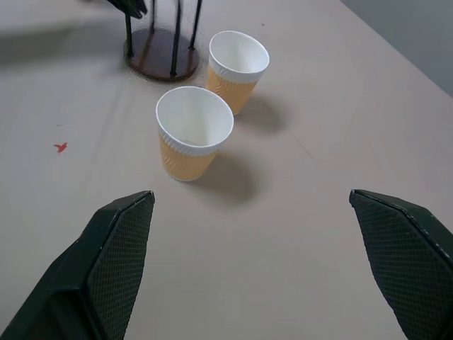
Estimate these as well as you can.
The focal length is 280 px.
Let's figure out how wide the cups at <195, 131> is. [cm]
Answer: The cups at <195, 131>: about 7.0cm.
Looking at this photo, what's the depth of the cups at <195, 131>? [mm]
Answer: Around 330mm.
